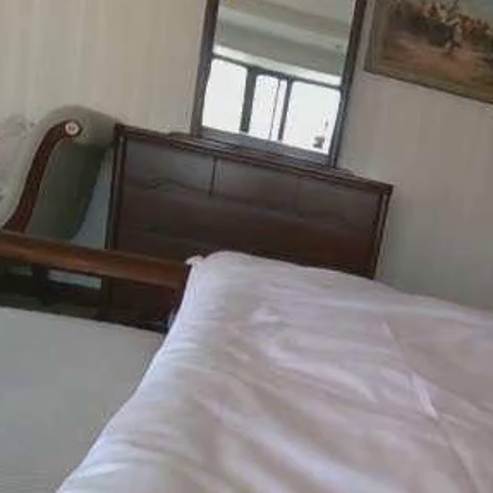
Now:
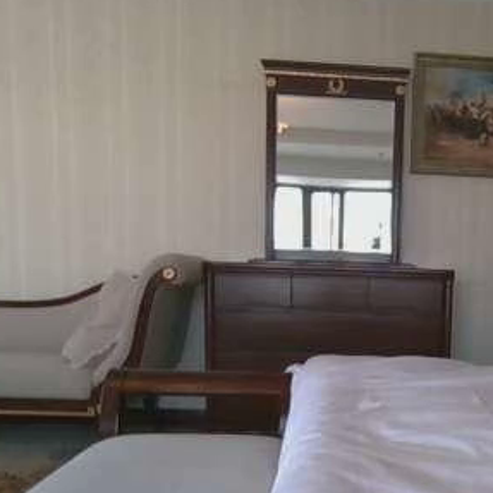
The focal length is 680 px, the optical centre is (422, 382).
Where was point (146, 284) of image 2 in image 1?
[44, 136]
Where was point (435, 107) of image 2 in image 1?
[402, 1]
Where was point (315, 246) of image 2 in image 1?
[251, 133]
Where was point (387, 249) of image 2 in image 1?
[326, 150]
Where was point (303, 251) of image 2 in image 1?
[234, 135]
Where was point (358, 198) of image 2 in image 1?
[306, 90]
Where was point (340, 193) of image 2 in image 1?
[288, 81]
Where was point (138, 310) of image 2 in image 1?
[31, 164]
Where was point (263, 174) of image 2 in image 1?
[199, 38]
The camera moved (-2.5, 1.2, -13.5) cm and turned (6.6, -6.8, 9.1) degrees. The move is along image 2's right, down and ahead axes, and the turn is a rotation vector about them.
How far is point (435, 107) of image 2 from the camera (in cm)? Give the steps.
Match in image 1: (402, 1)
Lens distortion: small
Without the rotation = (402, 1) rotated by (-6.6, 6.8, -9.1) degrees = (431, 99)
Disparity in y = 99 - 107 = -8 px, too small to triangulate
Depth by eye ≈ 354.4 cm
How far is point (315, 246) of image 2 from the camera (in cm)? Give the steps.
Match in image 1: (251, 133)
Lens distortion: small
Without the rotation = (251, 133) rotated by (-6.6, 6.8, -9.1) degrees = (310, 245)
Disparity in x = 310 - 315 = -5 px, too small to triangulate
Depth by eye ≈ 357.2 cm
